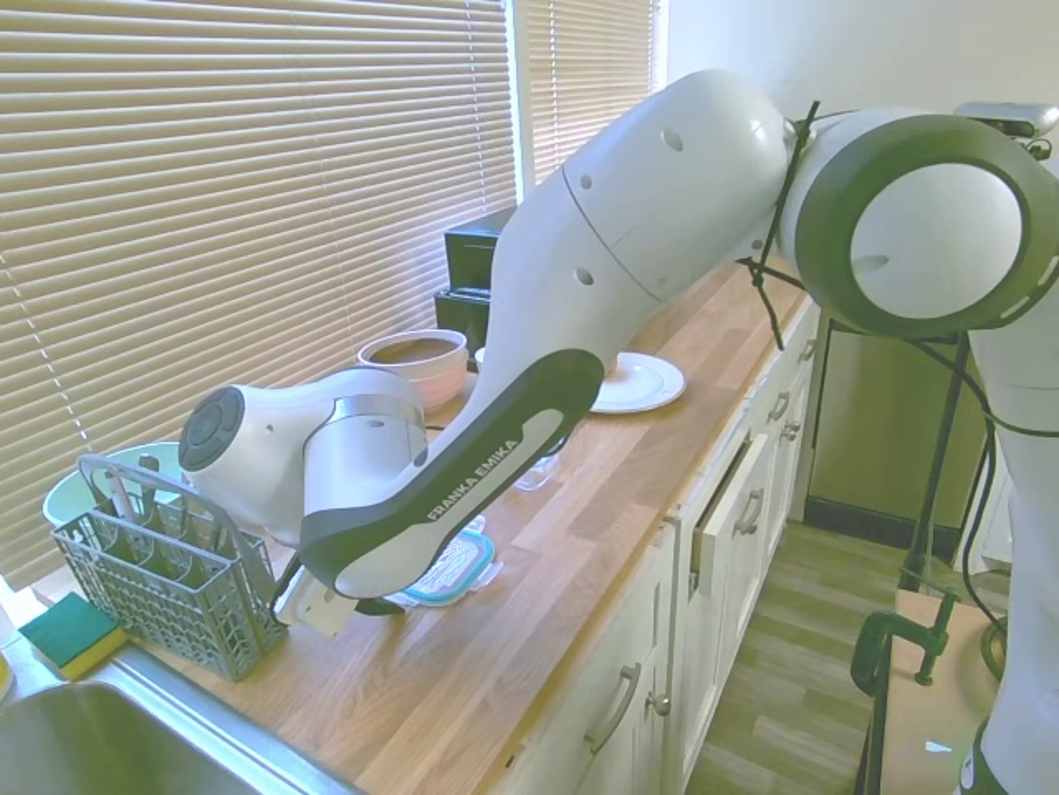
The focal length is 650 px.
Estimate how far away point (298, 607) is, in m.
0.582
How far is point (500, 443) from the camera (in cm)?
39.7
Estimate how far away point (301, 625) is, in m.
0.594
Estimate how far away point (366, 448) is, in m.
0.466
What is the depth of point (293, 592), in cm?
58.8
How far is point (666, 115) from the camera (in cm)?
34.8
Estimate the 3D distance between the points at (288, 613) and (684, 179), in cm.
49.5
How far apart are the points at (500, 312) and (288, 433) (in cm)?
19.8
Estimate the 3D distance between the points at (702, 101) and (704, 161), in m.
0.031
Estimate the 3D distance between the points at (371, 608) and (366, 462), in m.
0.288
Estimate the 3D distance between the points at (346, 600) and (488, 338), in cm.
36.3
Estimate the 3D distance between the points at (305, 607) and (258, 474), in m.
0.170
